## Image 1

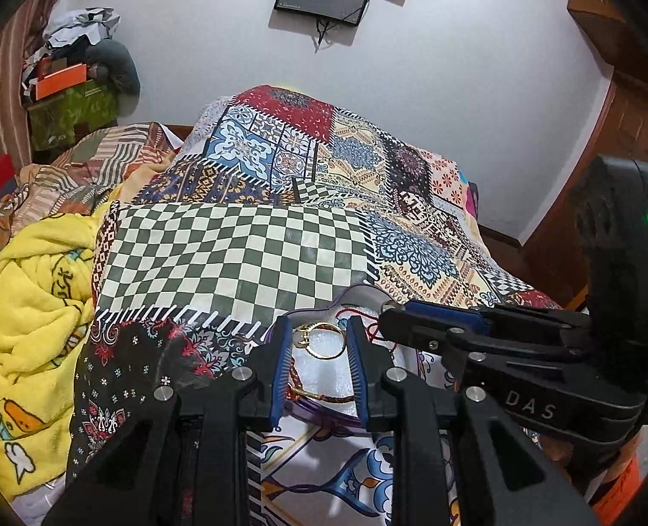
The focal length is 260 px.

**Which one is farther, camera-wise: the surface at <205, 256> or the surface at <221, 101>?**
surface at <221, 101>

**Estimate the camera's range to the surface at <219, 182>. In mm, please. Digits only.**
368

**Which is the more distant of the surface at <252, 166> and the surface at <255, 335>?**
surface at <252, 166>

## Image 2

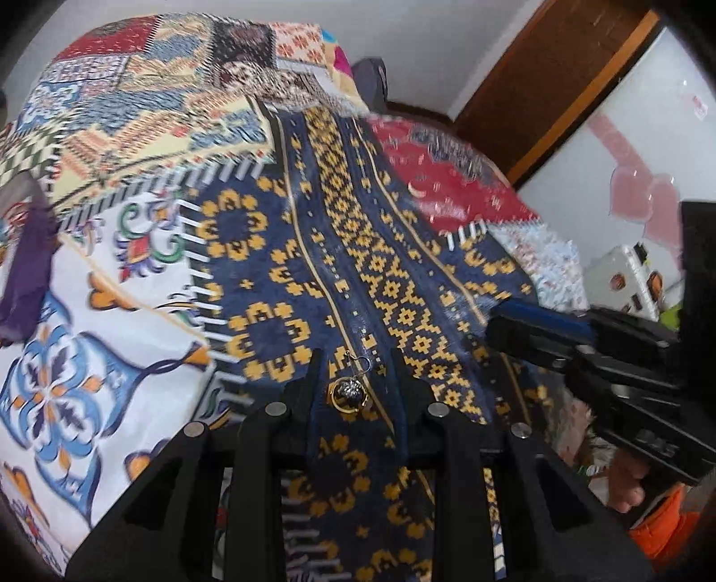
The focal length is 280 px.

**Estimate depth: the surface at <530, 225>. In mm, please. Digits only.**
217

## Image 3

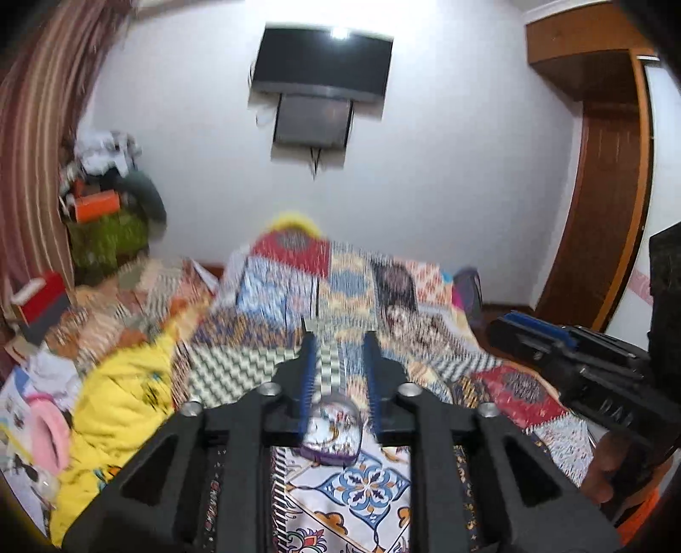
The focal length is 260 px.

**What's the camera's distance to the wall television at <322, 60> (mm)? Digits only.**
1052

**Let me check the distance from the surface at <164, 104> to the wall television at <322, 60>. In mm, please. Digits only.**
1004

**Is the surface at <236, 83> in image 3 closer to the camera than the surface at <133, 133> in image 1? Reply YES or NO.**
NO.

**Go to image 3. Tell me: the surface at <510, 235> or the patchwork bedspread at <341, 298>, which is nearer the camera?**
patchwork bedspread at <341, 298>

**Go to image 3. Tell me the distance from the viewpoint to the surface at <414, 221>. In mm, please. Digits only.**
1568

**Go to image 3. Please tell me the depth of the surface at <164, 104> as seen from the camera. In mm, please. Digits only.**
1076

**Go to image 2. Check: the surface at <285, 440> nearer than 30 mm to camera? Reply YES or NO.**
NO.

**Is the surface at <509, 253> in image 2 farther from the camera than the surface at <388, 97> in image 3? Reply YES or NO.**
NO.

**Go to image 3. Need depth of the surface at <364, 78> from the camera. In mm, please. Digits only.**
1116

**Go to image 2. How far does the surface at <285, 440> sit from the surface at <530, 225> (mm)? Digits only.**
256

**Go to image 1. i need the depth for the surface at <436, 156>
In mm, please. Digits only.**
721

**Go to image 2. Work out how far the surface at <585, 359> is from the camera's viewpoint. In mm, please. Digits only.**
80

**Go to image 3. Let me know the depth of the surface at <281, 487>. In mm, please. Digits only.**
215

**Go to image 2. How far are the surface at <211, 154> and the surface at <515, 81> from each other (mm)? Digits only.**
1921

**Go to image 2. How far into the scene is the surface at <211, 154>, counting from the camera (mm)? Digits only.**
133

